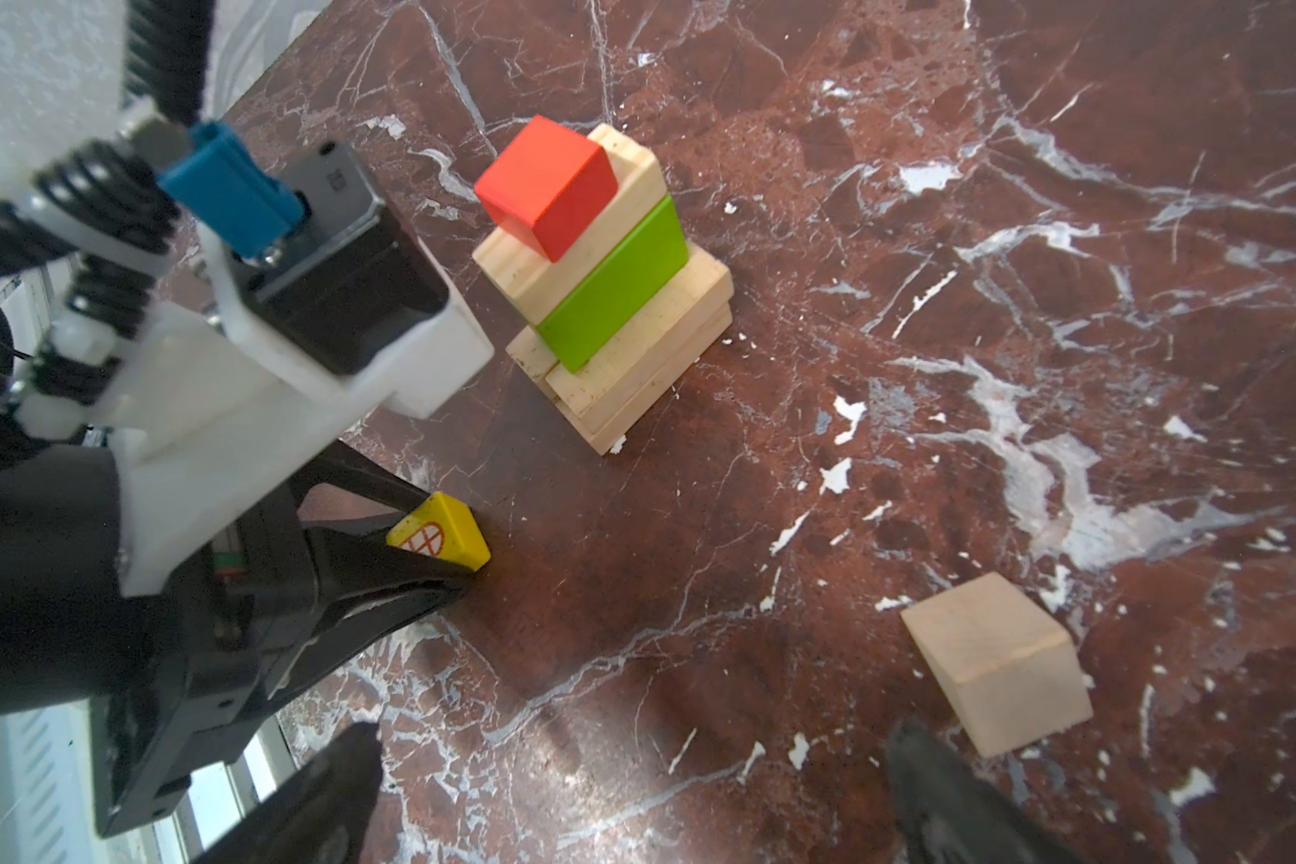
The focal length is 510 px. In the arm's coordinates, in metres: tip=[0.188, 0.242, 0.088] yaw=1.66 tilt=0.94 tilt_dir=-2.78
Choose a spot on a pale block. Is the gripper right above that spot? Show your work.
Pale block: pixel (997, 663)
Going straight down, the gripper lands at: (708, 726)
Gap right in the picture ~ 0.079 m
Gap up in the picture ~ 0.014 m
Picture right, in the arm's axes = (cos(yaw), sin(yaw)) = (cos(1.66), sin(1.66)) = (-0.089, 0.996)
Picture up, in the arm's axes = (-sin(yaw), cos(yaw)) = (-0.996, -0.089)
Move = gap right * picture right + gap up * picture up = 0.079 * (-0.089, 0.996) + 0.014 * (-0.996, -0.089) = (-0.021, 0.077) m
Goal = tip + move = (0.188, 0.242) + (-0.021, 0.077) = (0.167, 0.319) m
Length of the move = sqrt((-0.021)**2 + 0.077**2) = 0.080 m
Lined up (within 0.02 m)? 0.080 >= 0.02, so no
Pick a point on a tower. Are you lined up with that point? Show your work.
Tower: pixel (606, 289)
Going straight down, the gripper lands at: (708, 726)
Gap right in the picture ~ -0.016 m
Gap up in the picture ~ 0.126 m
Picture right, in the arm's axes = (cos(yaw), sin(yaw)) = (cos(1.66), sin(1.66)) = (-0.089, 0.996)
Picture up, in the arm's axes = (-sin(yaw), cos(yaw)) = (-0.996, -0.089)
Move = gap right * picture right + gap up * picture up = -0.016 * (-0.089, 0.996) + 0.126 * (-0.996, -0.089) = (-0.124, -0.027) m
Goal = tip + move = (0.188, 0.242) + (-0.124, -0.027) = (0.064, 0.215) m
Length of the move = sqrt((-0.124)**2 + (-0.027)**2) = 0.127 m
Lined up (within 0.02 m)? 0.127 >= 0.02, so no
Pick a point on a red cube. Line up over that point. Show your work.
Red cube: pixel (547, 187)
Going straight down, the gripper lands at: (708, 726)
Gap right in the picture ~ -0.018 m
Gap up in the picture ~ 0.129 m
Picture right, in the arm's axes = (cos(yaw), sin(yaw)) = (cos(1.66), sin(1.66)) = (-0.089, 0.996)
Picture up, in the arm's axes = (-sin(yaw), cos(yaw)) = (-0.996, -0.089)
Move = gap right * picture right + gap up * picture up = -0.018 * (-0.089, 0.996) + 0.129 * (-0.996, -0.089) = (-0.127, -0.029) m
Goal = tip + move = (0.188, 0.242) + (-0.127, -0.029) = (0.061, 0.213) m
Length of the move = sqrt((-0.127)**2 + (-0.029)**2) = 0.130 m
Lined up before moving (within 0.02 m)? 0.130 >= 0.02, so no
